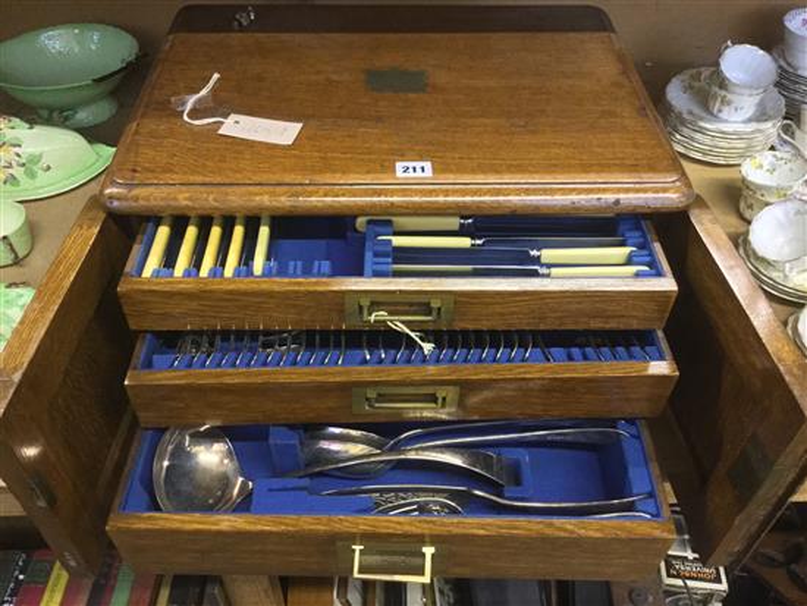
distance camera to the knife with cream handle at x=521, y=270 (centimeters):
105.7
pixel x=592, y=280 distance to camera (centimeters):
101.2
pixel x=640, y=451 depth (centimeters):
110.1
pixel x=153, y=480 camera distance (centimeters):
110.2
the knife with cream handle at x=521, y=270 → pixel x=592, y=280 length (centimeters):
7.3
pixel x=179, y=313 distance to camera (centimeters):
102.4
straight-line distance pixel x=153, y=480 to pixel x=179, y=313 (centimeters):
18.1
